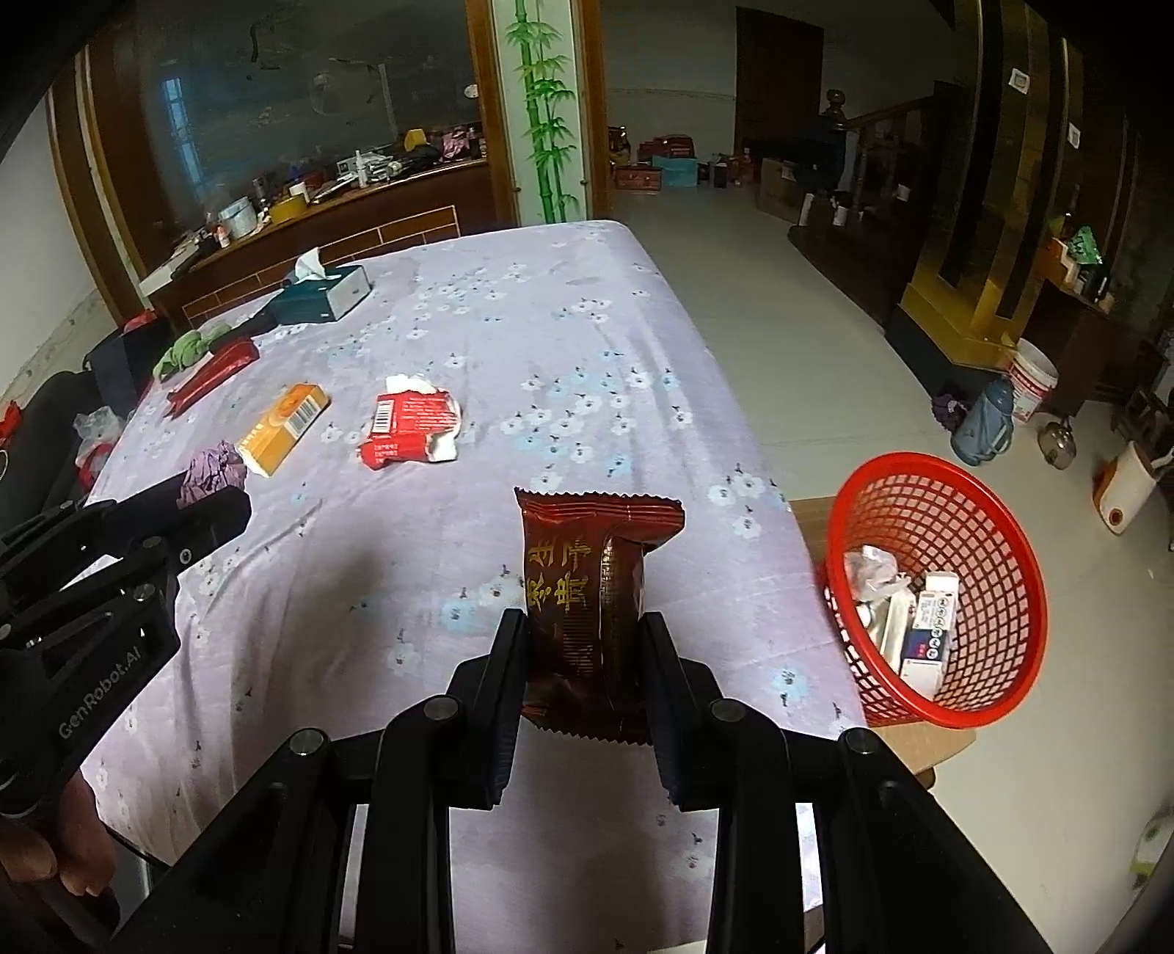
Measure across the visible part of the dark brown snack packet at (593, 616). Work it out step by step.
True span ≈ 6.8 cm
Edge pixels: (587, 737), (601, 493)
Span in the image = √((601 - 587)² + (737 - 493)²) = 244 px
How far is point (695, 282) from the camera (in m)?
2.043
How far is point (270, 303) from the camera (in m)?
0.534
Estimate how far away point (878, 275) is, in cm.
184.6
